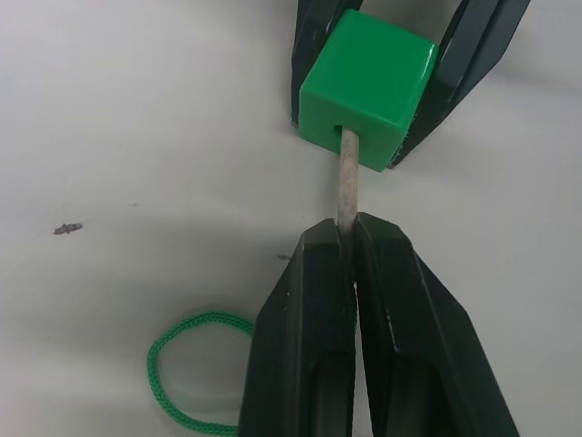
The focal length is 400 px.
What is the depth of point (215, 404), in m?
0.097
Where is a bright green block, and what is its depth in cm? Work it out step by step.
Position in the image: (365, 82)
Edge pixels: (335, 151), (391, 25)
Span in pixels = √((391 − 335)² + (151 − 25)²) = 138 px
Actual span ≈ 3.9 cm
Depth = focal length × actual span / span in pixels = 400 × 3.9 / 138 = 11.3 cm
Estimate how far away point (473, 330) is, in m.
0.063
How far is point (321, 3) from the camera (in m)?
0.115
